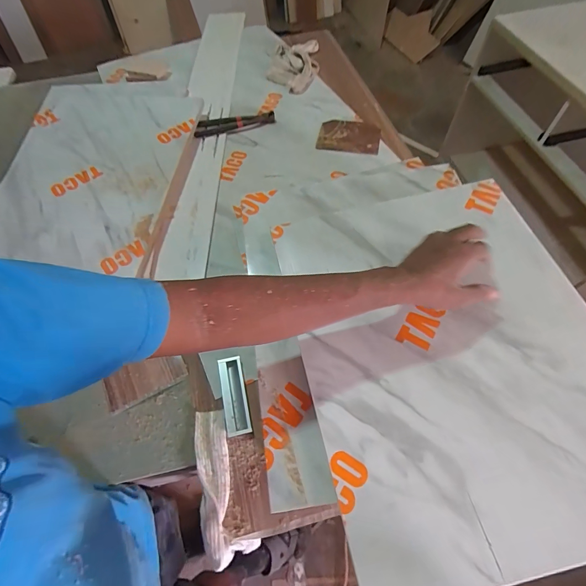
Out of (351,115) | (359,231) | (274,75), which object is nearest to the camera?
(359,231)

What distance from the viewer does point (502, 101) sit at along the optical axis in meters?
1.592

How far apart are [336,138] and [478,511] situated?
34.00 inches

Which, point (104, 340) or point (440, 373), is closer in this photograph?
point (104, 340)

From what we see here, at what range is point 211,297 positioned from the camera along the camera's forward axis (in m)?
0.347

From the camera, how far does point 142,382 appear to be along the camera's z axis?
0.589 metres

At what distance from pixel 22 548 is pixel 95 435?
1.199 feet

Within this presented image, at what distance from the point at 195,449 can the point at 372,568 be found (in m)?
0.311

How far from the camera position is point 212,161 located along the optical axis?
898 millimetres

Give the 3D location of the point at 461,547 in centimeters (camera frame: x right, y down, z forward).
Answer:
(17.2, 25.9, 34.4)

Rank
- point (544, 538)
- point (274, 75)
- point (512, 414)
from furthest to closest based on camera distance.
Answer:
point (274, 75)
point (512, 414)
point (544, 538)

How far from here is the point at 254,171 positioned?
873mm

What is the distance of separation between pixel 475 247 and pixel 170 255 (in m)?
0.589

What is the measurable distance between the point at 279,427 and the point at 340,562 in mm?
1030

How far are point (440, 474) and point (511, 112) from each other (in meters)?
1.817

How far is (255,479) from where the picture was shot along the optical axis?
1.695 ft

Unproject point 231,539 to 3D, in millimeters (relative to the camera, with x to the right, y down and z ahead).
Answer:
(-88, 353, 483)

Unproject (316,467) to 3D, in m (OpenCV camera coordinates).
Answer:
(0.027, 0.203, 0.393)

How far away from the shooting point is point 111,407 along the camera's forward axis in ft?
1.937

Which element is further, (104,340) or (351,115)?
(351,115)

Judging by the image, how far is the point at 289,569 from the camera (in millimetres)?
1119

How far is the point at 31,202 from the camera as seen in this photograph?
2.644ft

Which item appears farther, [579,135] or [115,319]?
[579,135]
